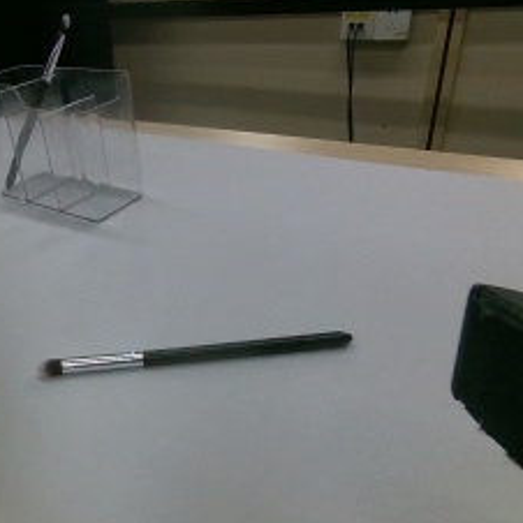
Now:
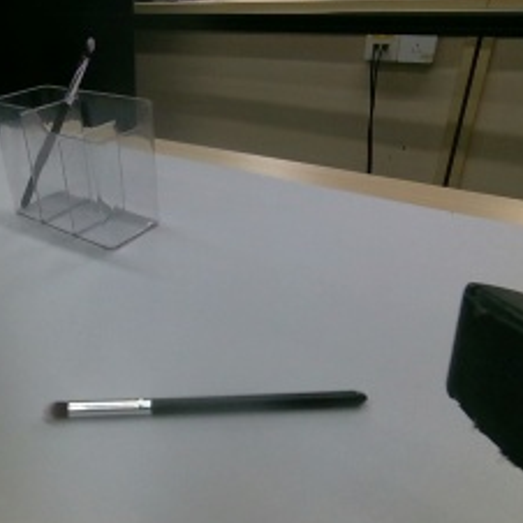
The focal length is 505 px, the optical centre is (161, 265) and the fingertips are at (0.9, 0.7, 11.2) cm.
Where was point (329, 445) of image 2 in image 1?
[317, 382]
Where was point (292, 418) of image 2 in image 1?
[281, 361]
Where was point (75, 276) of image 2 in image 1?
[62, 248]
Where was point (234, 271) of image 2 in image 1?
[220, 235]
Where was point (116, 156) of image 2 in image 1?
[97, 130]
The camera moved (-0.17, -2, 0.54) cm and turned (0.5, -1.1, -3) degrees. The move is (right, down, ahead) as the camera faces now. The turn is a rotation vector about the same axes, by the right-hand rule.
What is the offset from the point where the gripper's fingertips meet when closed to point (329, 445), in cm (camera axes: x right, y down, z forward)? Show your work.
Match in image 1: (317, 382)
Lens distortion: small
Corrected for the turn = (317, 382) rotated by (-0.5, 1.1, 3) degrees = (322, 396)
Shift in y = 396 - 445 = -49 px
Pixels from centre = 396 - 265 = 131 px
Depth = (focal length · move down - pixels from centre · move ahead) / shift = (505 · (-2) - 131 · 0.54) / (-49) = (-1010 - 70.74) / (-49) = -1080.74 / (-49) = 22.1 cm
Right of the camera = (x - centre x) · depth / focal length = (329 - 161) · 22.1 / 505 = 7.4 cm
Down from the camera = (y - centre y) · depth / focal length = (445 - 265) · 22.1 / 505 = 7.9 cm
Offset = (right, down, depth) - fingertips = (7.4, 7.9, 22.1) - (0.9, 0.7, 11.2) = (6.5, 7.2, 10.9) cm
Would the fingertips close on that exact spot? no
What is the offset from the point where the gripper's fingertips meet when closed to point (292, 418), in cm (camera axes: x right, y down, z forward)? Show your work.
Match in image 1: (281, 361)
Lens distortion: small
Corrected for the turn = (281, 361) rotated by (-0.5, 1.1, 3) degrees = (286, 372)
Shift in y = 372 - 418 = -46 px
Pixels from centre = 372 - 265 = 107 px
Depth = (focal length · move down - pixels from centre · move ahead) / shift = (505 · (-2) - 107 · 0.54) / (-46) = (-1010 - 57.78) / (-46) = -1067.78 / (-46) = 23.2 cm
Right of the camera = (x - centre x) · depth / focal length = (292 - 161) · 23.2 / 505 = 6.0 cm
Down from the camera = (y - centre y) · depth / focal length = (418 - 265) · 23.2 / 505 = 7.0 cm
Offset = (right, down, depth) - fingertips = (6.0, 7.0, 23.2) - (0.9, 0.7, 11.2) = (5.1, 6.3, 12.0) cm
Would the fingertips close on that exact spot? no
